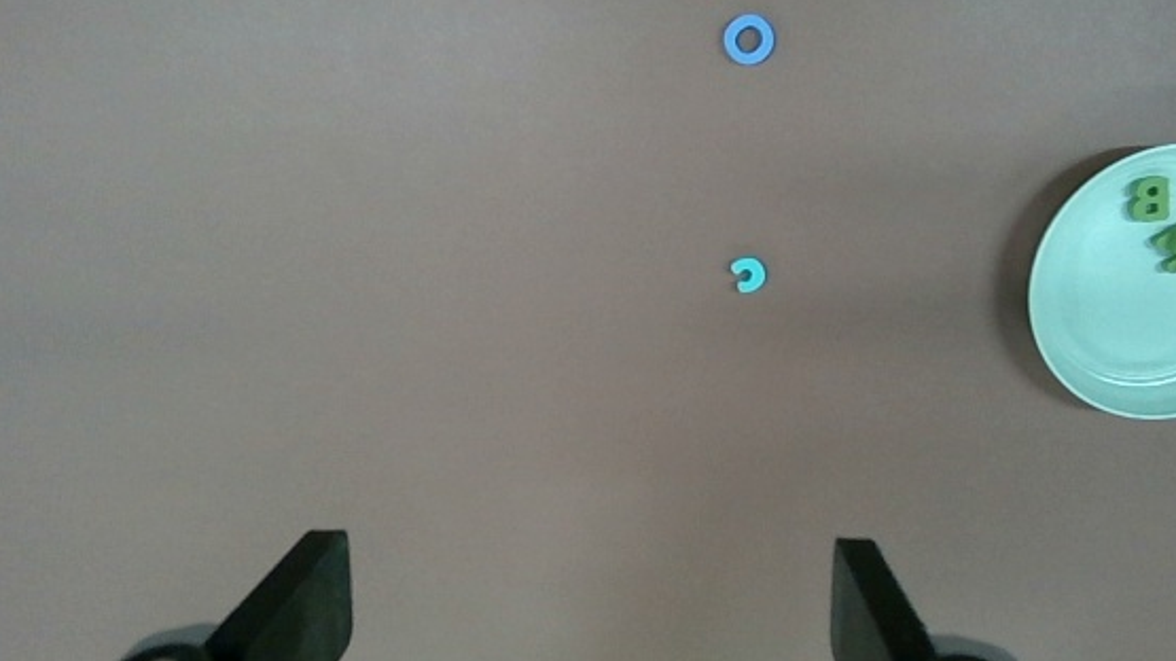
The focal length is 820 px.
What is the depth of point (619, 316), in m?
0.601
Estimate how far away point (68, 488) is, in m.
0.635
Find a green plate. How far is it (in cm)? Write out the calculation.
Pixel: (1147, 354)
Edge pixels: (1171, 145), (1171, 418)
Size in the image = 418 - 145 = 273 px
True size ≈ 19.7 cm
Depth = focal length * true size / size in the image = 820 * 19.7 / 273 = 59.2 cm
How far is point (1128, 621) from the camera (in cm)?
64.8
